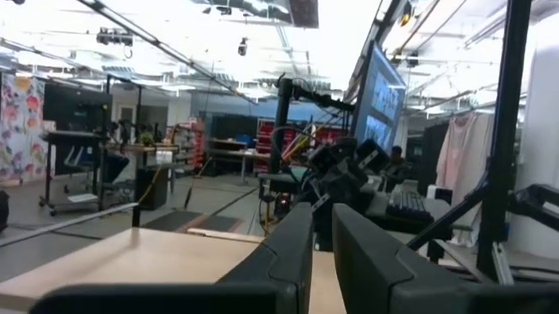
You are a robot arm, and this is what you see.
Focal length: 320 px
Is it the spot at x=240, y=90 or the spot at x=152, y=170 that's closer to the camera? the spot at x=152, y=170
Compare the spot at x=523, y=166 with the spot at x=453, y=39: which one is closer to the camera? the spot at x=523, y=166
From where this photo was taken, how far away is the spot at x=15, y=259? 2.16 meters
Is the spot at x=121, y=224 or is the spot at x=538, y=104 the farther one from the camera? the spot at x=538, y=104
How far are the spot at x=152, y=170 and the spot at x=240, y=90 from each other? 1.74 meters
